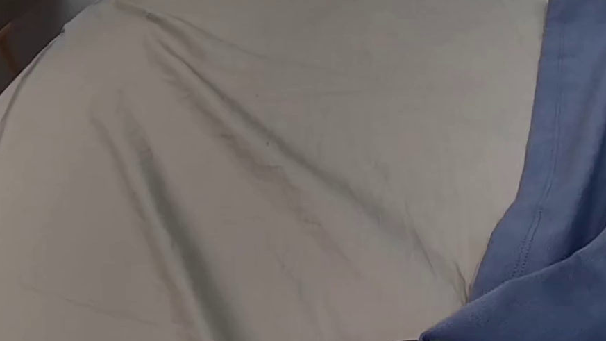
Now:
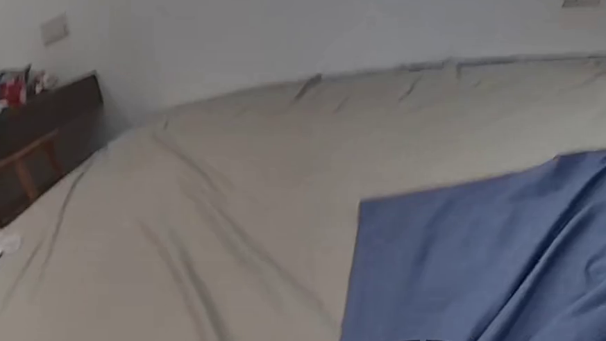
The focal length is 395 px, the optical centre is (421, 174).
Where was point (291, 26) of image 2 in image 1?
out of view
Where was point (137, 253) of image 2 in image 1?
[83, 166]
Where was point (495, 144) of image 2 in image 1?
out of view
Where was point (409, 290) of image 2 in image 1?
[574, 208]
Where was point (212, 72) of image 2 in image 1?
out of view
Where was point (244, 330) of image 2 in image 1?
[269, 311]
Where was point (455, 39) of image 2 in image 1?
out of view
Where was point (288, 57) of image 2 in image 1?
out of view
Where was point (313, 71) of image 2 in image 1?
out of view
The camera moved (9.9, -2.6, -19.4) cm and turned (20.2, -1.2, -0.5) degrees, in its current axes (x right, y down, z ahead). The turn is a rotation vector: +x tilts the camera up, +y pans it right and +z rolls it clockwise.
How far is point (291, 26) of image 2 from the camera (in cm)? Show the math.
In image 1: out of view, so can't triangulate
Depth ~ 130.7 cm
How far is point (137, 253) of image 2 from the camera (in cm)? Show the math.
In image 1: (83, 166)
Lens distortion: too large to triangulate
Depth ~ 46.4 cm
